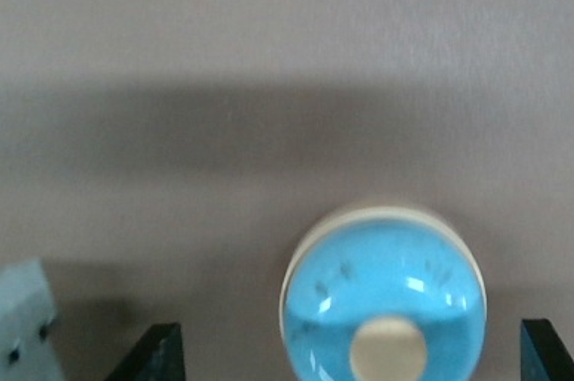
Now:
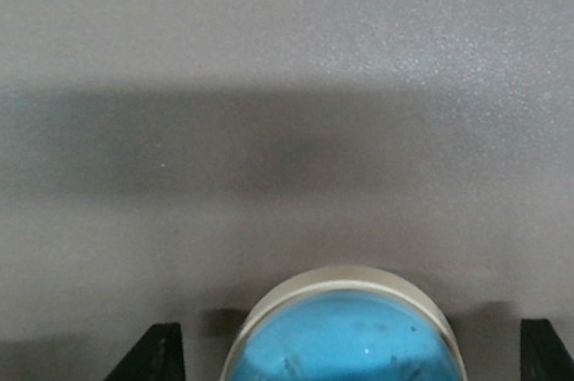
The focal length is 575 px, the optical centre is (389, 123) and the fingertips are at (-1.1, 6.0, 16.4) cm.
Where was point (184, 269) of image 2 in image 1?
[230, 232]
